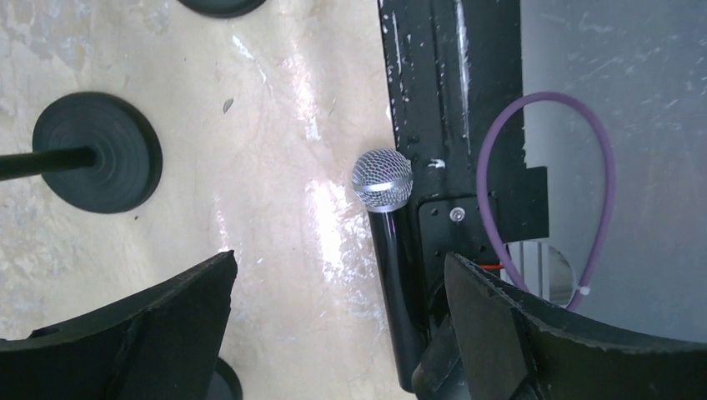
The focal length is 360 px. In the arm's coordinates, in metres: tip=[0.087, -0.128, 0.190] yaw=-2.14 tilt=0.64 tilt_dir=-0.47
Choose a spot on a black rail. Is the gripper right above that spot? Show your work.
Black rail: at (433, 83)
Going straight down, the gripper lands at: (359, 196)
Offset right in the picture: about 0.060 m
Offset up in the picture: about 0.092 m
Picture right, in the arm's axes = (cos(yaw), sin(yaw)) = (cos(-2.14), sin(-2.14)) = (-0.539, -0.842)
Picture up, in the arm's axes = (-sin(yaw), cos(yaw)) = (0.842, -0.539)
Move = offset right * picture right + offset up * picture up = 0.060 * (-0.539, -0.842) + 0.092 * (0.842, -0.539) = (0.045, -0.100) m
Target = tip + move = (0.087, -0.128) + (0.045, -0.100) = (0.132, -0.228) m
Length of the move = sqrt(0.045^2 + (-0.100)^2) = 0.110 m
Lined up (within 0.02 m)? 0.110 >= 0.02, so no
